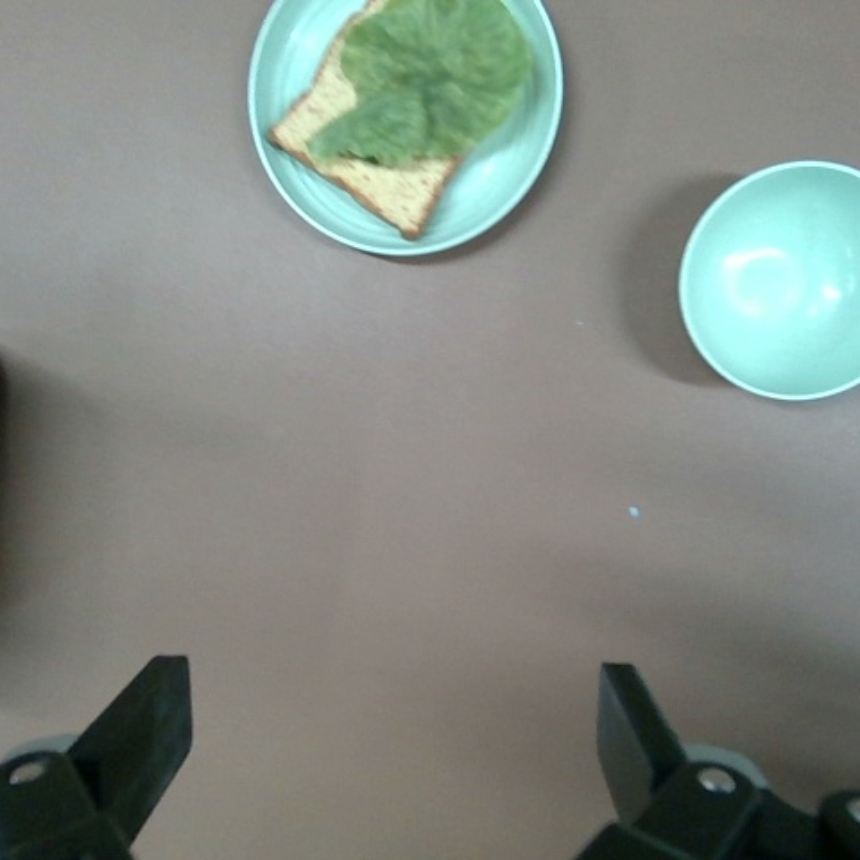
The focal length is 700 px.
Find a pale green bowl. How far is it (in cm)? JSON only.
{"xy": [801, 278], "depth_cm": 43.6}
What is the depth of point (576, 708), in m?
0.50
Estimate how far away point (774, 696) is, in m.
0.48
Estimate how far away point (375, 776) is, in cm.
52.0
